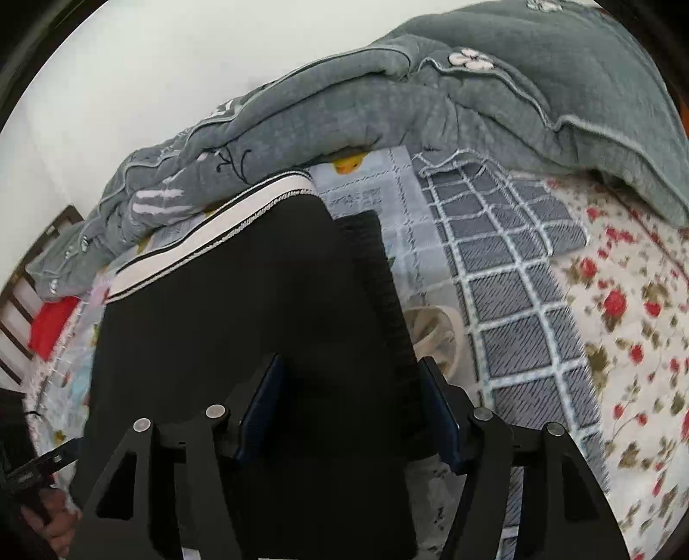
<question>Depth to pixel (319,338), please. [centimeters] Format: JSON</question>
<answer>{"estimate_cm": 12.2}</answer>
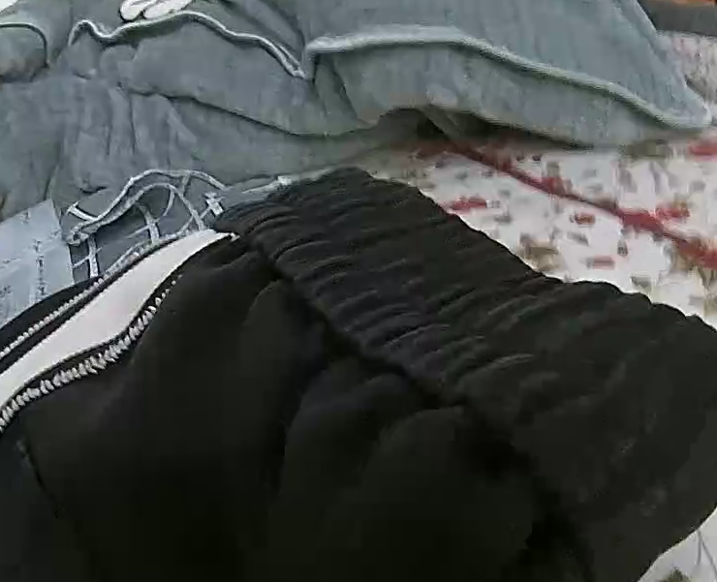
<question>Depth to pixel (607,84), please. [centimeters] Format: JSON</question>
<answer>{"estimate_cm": 29.2}</answer>
